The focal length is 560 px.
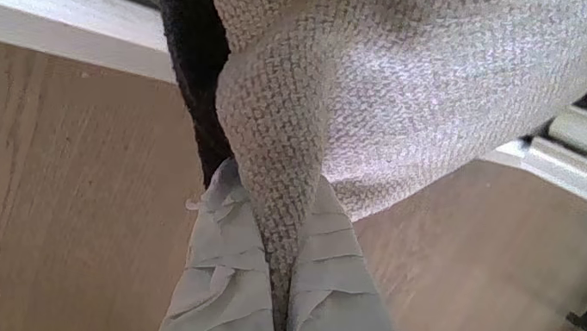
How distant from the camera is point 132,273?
408mm

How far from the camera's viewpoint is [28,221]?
1.048 ft

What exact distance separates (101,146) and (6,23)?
14.1cm

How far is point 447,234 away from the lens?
85.7 centimetres

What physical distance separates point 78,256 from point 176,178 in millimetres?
88

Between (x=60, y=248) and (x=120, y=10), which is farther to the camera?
(x=60, y=248)

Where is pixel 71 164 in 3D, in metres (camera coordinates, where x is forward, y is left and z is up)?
(0.327, 0.134, 0.001)

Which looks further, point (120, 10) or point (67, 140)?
point (67, 140)

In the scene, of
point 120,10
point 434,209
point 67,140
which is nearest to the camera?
point 120,10

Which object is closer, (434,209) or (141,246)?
(141,246)

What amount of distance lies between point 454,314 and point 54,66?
98.9 cm

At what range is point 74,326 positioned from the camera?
0.38 metres

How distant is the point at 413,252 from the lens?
0.80 meters

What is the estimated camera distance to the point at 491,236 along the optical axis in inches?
40.56

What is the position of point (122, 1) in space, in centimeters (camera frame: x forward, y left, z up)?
(23.6, 7.3, 7.0)

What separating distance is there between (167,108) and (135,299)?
0.16m

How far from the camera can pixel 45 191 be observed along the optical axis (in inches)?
12.58

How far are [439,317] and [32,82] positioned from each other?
3.012 feet

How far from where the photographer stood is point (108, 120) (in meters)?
0.33

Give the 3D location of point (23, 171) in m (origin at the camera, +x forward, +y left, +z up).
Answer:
(0.303, 0.154, -0.003)

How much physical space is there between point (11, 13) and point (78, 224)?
0.18 m

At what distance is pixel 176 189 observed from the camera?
40.4cm

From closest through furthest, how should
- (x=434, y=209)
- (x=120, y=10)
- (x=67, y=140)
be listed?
1. (x=120, y=10)
2. (x=67, y=140)
3. (x=434, y=209)
